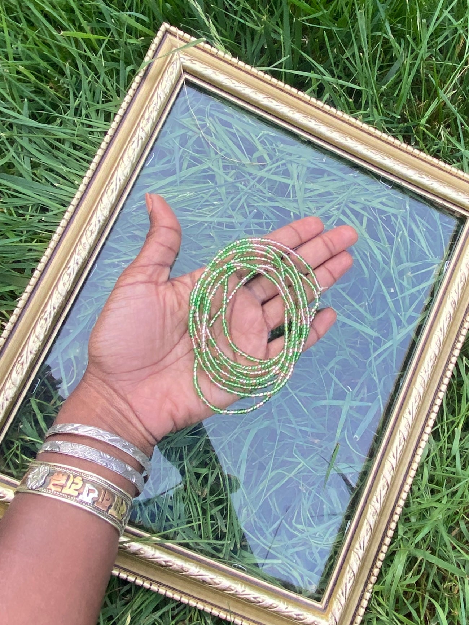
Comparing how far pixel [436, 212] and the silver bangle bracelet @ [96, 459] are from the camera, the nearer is the silver bangle bracelet @ [96, 459].
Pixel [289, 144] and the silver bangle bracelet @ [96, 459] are 231 millimeters apart.
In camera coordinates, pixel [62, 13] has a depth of 475 millimeters.
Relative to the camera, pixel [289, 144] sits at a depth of 465 millimeters.
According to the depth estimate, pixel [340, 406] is 457 millimeters from the camera.
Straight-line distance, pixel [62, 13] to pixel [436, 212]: 279 millimeters.
